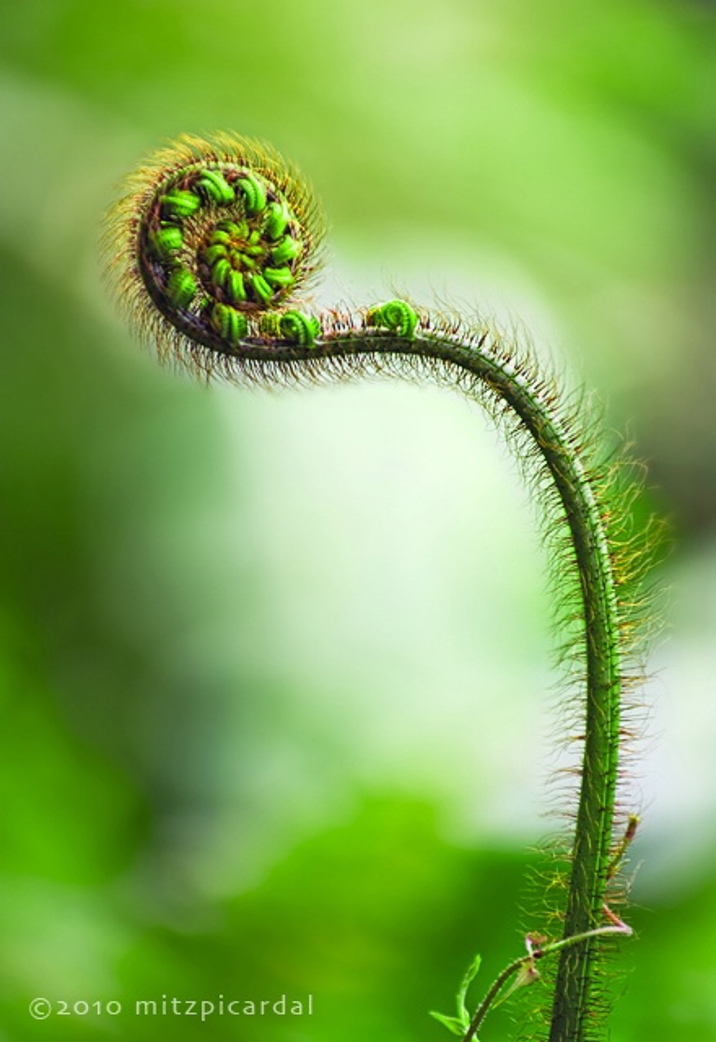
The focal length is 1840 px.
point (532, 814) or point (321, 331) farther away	Point (532, 814)
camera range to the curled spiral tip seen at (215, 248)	9.9in
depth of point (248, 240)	10.0in
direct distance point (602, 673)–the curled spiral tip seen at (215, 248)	3.1in
